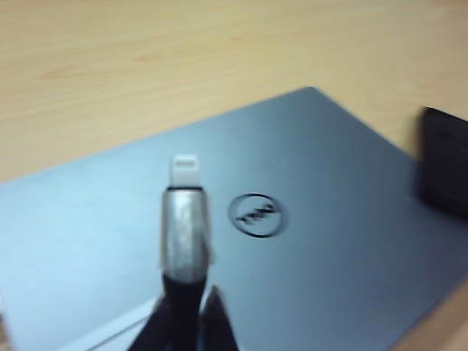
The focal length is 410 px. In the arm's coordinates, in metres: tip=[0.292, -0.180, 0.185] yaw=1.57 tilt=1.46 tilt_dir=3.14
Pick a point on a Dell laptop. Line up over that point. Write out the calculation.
Dell laptop: at (233, 226)
Going straight down, the gripper lands at: (191, 301)
Gap right in the picture ≈ 0.018 m
Gap up in the picture ≈ 0.141 m
Picture right, in the arm's axes = (cos(yaw), sin(yaw)) = (cos(1.57), sin(1.57)) = (0.001, 1.000)
Picture up, in the arm's axes = (-sin(yaw), cos(yaw)) = (-1.000, 0.001)
Move = gap right × picture right + gap up × picture up = 0.018 × (0.001, 1.000) + 0.141 × (-1.000, 0.001) = (-0.141, 0.018) m
Goal = tip + move = (0.292, -0.180) + (-0.141, 0.018) = (0.151, -0.162) m
Distance to move = √((-0.141)² + 0.018²) = 0.142 m
Lined up to begin with (within 0.02 m)? 0.142 ≥ 0.02, so no
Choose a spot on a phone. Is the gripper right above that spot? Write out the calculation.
Phone: at (464, 167)
Going straight down, the gripper lands at: (191, 301)
Gap right in the picture ≈ 0.218 m
Gap up in the picture ≈ 0.226 m
Picture right, in the arm's axes = (cos(yaw), sin(yaw)) = (cos(1.57), sin(1.57)) = (0.001, 1.000)
Picture up, in the arm's axes = (-sin(yaw), cos(yaw)) = (-1.000, 0.001)
Move = gap right × picture right + gap up × picture up = 0.218 × (0.001, 1.000) + 0.226 × (-1.000, 0.001) = (-0.226, 0.218) m
Goal = tip + move = (0.292, -0.180) + (-0.226, 0.218) = (0.066, 0.038) m
Distance to move = √((-0.226)² + 0.218²) = 0.314 m
Lined up (within 0.02 m)? 0.314 ≥ 0.02, so no
